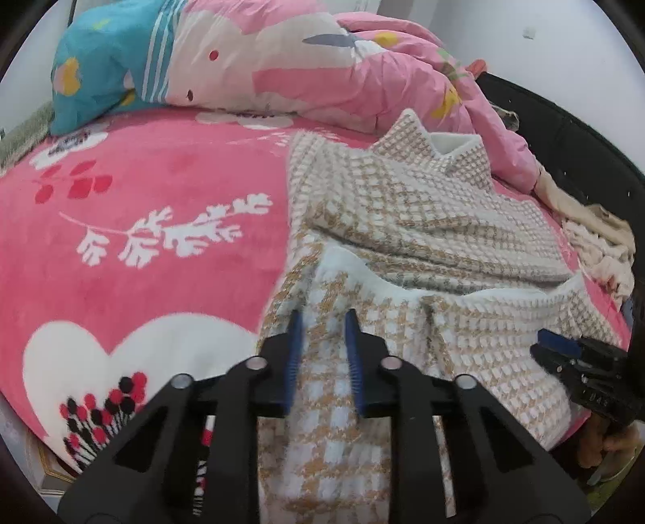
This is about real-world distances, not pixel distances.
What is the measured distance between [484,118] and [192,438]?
652 millimetres

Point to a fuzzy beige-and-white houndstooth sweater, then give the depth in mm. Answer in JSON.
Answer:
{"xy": [423, 226], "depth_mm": 201}

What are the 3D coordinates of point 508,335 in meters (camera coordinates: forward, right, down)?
(0.142, 0.139, 0.059)

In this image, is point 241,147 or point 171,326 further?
point 241,147

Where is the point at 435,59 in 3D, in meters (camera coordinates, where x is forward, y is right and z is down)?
(0.379, 0.248, -0.441)

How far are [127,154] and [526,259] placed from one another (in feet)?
1.69

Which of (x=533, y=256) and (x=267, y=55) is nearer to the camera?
(x=533, y=256)

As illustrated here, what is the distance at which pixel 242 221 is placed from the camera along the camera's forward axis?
7.71 inches

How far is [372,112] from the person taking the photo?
16.14 inches

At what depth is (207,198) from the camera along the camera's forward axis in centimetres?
20.7

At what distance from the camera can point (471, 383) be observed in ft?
0.21

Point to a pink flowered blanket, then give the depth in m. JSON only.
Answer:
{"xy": [161, 181], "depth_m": 0.211}

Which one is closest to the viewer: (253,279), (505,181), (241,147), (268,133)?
(253,279)

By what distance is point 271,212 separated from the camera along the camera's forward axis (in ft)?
0.69

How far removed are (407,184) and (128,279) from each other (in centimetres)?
25.0

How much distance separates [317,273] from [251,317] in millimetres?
50

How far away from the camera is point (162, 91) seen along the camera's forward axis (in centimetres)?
32.9

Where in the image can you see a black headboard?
(564, 133)

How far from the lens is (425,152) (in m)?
0.35

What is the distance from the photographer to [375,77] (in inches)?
13.84
